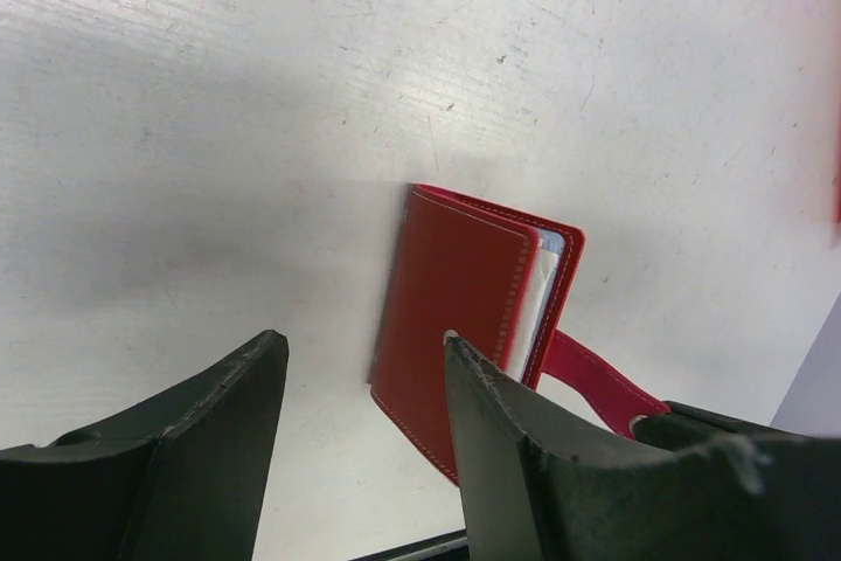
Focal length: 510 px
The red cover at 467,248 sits 67 mm from the gripper's fingertips.
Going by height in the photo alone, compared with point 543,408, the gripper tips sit higher.
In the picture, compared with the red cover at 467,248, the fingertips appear lower.
